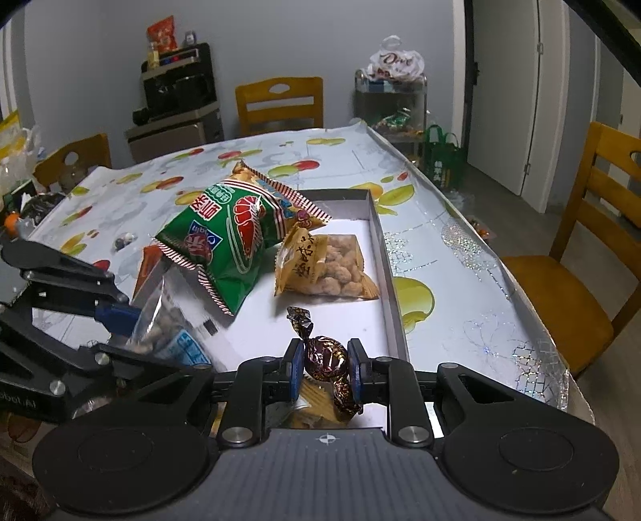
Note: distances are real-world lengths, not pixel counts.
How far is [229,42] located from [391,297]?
161.6cm

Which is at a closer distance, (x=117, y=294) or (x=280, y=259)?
(x=117, y=294)

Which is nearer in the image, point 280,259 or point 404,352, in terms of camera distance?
point 404,352

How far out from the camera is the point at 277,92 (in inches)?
49.81

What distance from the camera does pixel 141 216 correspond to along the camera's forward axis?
0.418m

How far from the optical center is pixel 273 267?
0.271m

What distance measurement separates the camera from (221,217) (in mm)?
218

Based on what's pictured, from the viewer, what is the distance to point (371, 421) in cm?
15.4

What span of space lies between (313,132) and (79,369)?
2.405 ft

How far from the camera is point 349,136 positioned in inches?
24.98

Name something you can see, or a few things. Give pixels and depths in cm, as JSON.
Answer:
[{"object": "yellow peanut packet", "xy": [320, 266], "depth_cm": 22.3}, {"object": "foil-wrapped candy", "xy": [327, 357], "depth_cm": 12.5}]

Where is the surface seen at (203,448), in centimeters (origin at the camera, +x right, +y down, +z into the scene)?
(-2.4, 3.4, 4.7)

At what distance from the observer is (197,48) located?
1.075 metres

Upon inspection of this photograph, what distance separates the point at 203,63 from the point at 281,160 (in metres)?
1.159

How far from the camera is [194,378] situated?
8.1 centimetres

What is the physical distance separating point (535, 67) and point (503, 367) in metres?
2.451

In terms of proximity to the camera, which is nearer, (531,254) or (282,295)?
(282,295)

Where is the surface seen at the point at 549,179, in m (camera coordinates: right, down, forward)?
(1.662, -0.713, 1.705)
